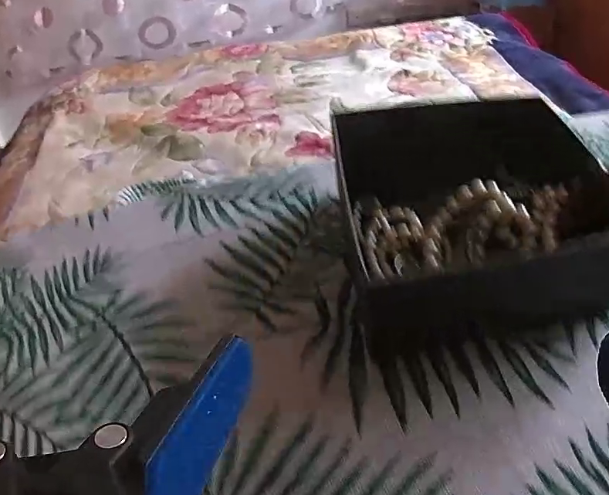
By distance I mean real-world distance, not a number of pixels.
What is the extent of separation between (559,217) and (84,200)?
2.584 ft

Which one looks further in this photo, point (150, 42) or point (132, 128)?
point (150, 42)

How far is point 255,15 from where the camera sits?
1.849 m

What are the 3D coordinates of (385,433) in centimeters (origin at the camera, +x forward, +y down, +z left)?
(18.1, 7.6, -2.9)

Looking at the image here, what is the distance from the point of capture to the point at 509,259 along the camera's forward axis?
163 mm

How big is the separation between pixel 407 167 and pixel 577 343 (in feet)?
0.451

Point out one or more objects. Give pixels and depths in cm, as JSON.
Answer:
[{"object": "black jewelry box", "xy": [490, 293], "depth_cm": 17.5}]

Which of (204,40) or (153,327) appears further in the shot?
(204,40)

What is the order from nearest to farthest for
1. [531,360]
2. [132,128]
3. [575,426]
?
[575,426], [531,360], [132,128]

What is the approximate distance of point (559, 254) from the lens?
16.2 cm

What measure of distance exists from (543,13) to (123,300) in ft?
6.225

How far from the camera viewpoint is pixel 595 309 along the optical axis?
0.194m

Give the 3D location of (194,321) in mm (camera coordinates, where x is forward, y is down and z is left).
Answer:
(238, 38, 57)

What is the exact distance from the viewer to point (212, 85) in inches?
44.80

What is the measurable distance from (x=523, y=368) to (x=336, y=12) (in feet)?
6.620

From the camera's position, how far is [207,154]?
34.56 inches

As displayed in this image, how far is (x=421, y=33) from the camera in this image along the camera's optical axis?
49.29 inches

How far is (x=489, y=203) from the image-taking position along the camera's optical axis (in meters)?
0.219
